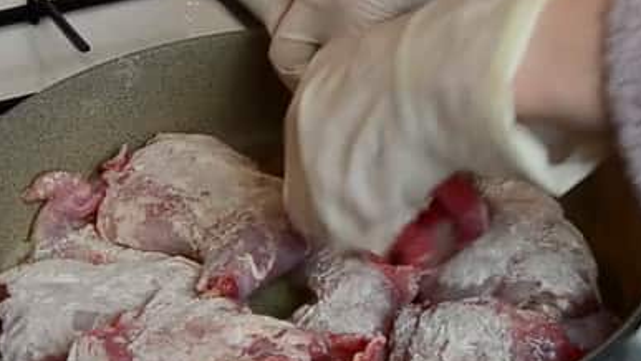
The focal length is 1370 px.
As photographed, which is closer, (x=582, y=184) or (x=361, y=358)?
(x=361, y=358)

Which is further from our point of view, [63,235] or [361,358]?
[63,235]

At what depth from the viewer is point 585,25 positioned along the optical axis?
1.52 ft

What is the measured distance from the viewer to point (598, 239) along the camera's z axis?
600 mm

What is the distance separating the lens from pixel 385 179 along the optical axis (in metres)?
0.53

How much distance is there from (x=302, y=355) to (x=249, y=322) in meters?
0.03

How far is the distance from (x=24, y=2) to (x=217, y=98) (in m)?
0.20

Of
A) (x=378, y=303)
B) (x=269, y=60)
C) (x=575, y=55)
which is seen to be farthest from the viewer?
(x=269, y=60)

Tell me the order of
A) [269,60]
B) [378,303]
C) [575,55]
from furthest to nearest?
[269,60] → [378,303] → [575,55]

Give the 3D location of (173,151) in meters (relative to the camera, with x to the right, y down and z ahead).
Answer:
(-0.07, -0.01, 0.64)

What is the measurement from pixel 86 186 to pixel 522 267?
8.4 inches

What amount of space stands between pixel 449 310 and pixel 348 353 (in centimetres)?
4

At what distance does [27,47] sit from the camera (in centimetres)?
79

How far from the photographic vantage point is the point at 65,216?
0.63m

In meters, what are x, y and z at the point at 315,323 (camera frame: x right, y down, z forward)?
(0.00, 0.06, 0.54)

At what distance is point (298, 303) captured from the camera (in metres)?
0.59

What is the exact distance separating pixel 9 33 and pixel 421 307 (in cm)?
35

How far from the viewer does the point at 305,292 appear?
23.4 inches

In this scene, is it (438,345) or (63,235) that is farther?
(63,235)

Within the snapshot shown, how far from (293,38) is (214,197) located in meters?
0.08

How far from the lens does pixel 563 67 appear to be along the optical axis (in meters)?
0.46

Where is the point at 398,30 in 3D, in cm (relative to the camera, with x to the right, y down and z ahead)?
(3, -6, 53)

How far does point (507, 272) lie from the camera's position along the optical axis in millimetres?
553
